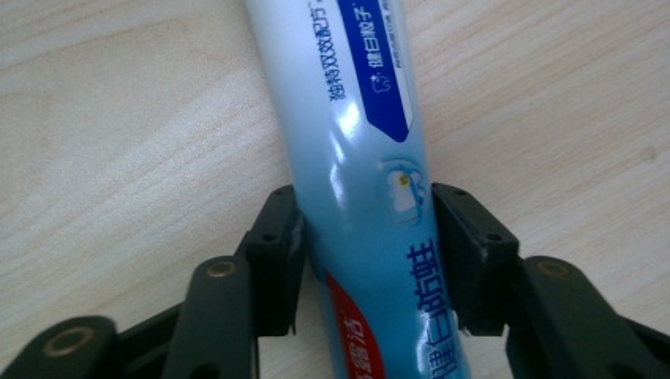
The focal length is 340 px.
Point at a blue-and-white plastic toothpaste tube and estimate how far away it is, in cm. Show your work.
Pixel: (331, 41)
Opposite edges: (298, 199), (427, 175)
Size in pixels = sqrt((427 - 298)**2 + (199 - 175)**2) = 131 px
Physical size ~ 3.1 cm
Distance = focal length * physical size / size in pixels = 340 * 3.1 / 131 = 8.0 cm
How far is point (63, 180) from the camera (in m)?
0.104
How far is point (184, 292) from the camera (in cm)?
10.9
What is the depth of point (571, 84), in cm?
11.8
